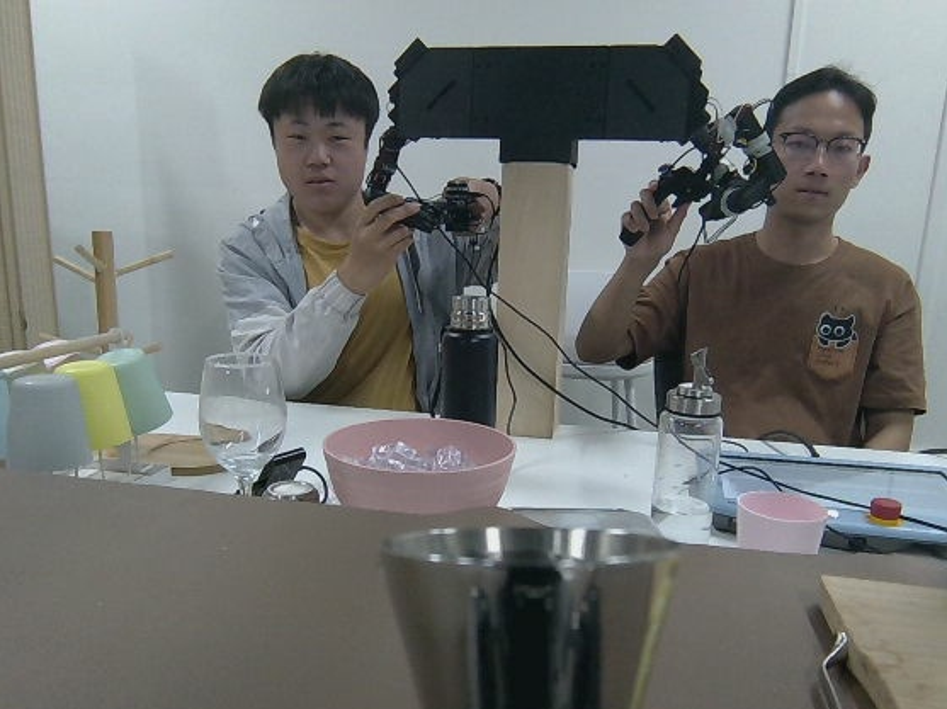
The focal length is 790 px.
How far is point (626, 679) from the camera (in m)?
0.12
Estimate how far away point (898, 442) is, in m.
1.40
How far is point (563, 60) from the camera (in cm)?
105.4
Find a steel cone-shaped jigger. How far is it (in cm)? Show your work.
Position in the image: (531, 628)
Edge pixels: (413, 672), (646, 672)
Apparent size = 646 - 413 = 233 px
Physical size ≈ 3.7 cm
Depth = focal length · physical size / apparent size = 790 · 3.7 / 233 = 12.5 cm
